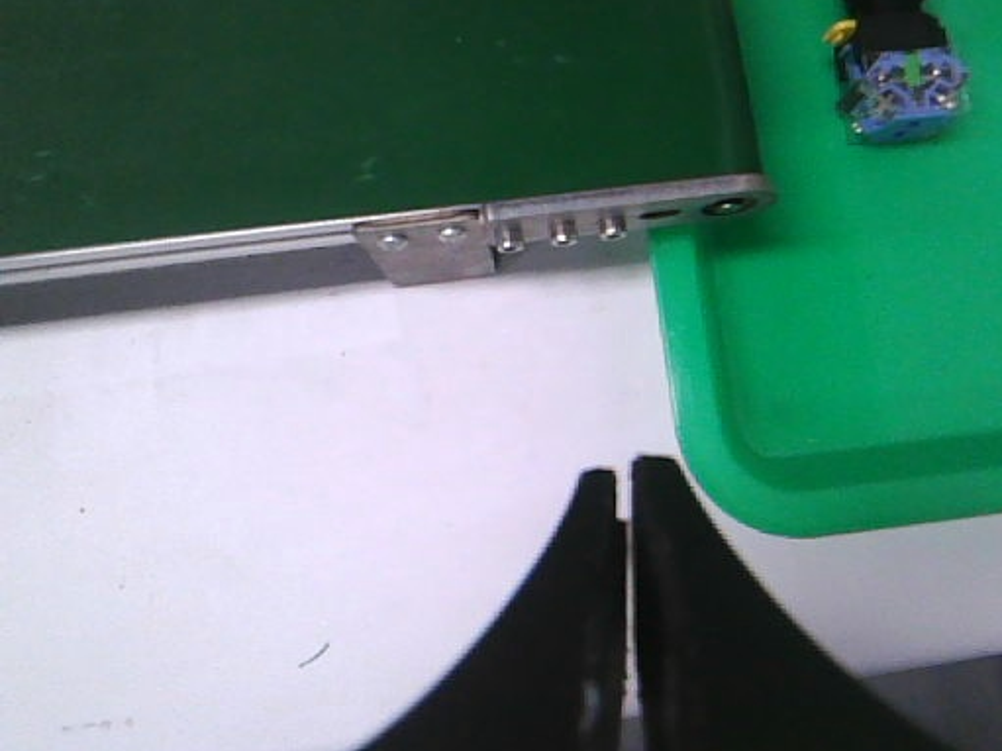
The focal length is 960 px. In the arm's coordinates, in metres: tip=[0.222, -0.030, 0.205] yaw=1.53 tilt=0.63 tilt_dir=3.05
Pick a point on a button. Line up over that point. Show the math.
Button: at (893, 14)
Where the gripper would land: (620, 544)
Error right in the image ≈ 0.091 m
Error up in the image ≈ 0.166 m
Image right, in the arm's axes = (cos(yaw), sin(yaw)) = (cos(1.53), sin(1.53)) = (0.041, 0.999)
Image up, in the arm's axes = (-sin(yaw), cos(yaw)) = (-0.999, 0.041)
Move = error right × image right + error up × image up = 0.091 × (0.041, 0.999) + 0.166 × (-0.999, 0.041) = (-0.162, 0.098) m
New position = tip + move = (0.222, -0.030) + (-0.162, 0.098) = (0.060, 0.068) m
Length of the move = √((-0.162)² + 0.098²) = 0.189 m
Lined up before moving (within 0.02 m)? 0.189 ≥ 0.02, so no
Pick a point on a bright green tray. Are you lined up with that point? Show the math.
Bright green tray: at (981, 259)
Where the gripper would land: (620, 544)
Error right in the image ≈ 0.125 m
Error up in the image ≈ 0.092 m
Image right, in the arm's axes = (cos(yaw), sin(yaw)) = (cos(1.53), sin(1.53)) = (0.041, 0.999)
Image up, in the arm's axes = (-sin(yaw), cos(yaw)) = (-0.999, 0.041)
Move = error right × image right + error up × image up = 0.125 × (0.041, 0.999) + 0.092 × (-0.999, 0.041) = (-0.087, 0.129) m
New position = tip + move = (0.222, -0.030) + (-0.087, 0.129) = (0.135, 0.099) m
Length of the move = √((-0.087)² + 0.129²) = 0.156 m
Lined up (within 0.02 m)? 0.156 ≥ 0.02, so no
